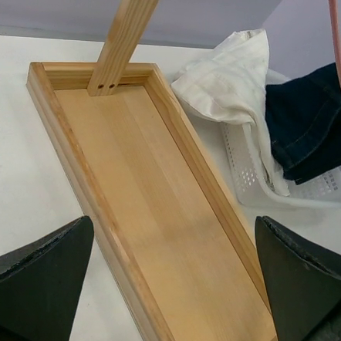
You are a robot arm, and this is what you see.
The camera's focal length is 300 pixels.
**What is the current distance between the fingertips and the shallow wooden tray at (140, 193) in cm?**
~35.7 centimeters

